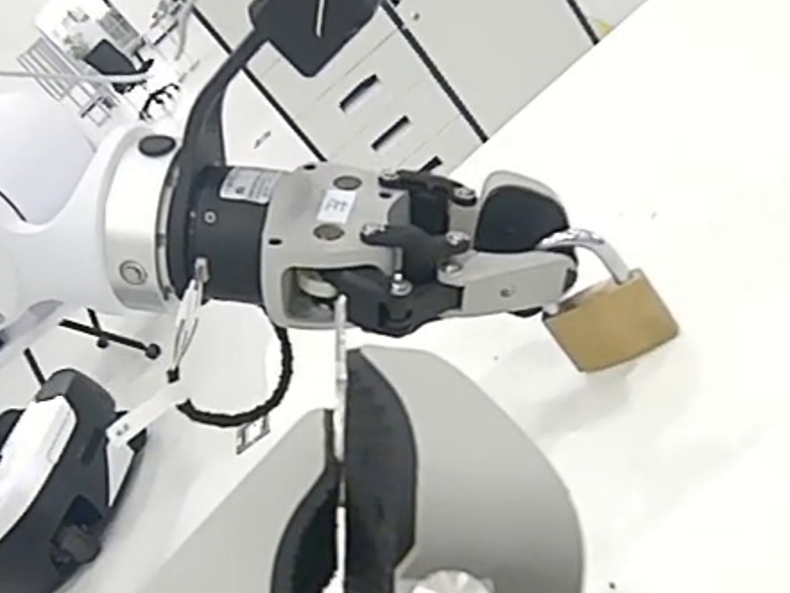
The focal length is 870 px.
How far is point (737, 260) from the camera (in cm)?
33.5
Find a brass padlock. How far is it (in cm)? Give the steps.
Pixel: (611, 321)
Edge pixels: (549, 330), (638, 271)
Apparent span = √((638 − 549)² + (330 − 271)²) = 107 px
Physical span ≈ 4.0 cm
Depth = focal length × physical span ÷ apparent span = 870 × 4.0 ÷ 107 = 32.5 cm
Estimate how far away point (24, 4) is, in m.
5.37
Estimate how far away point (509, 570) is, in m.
0.10
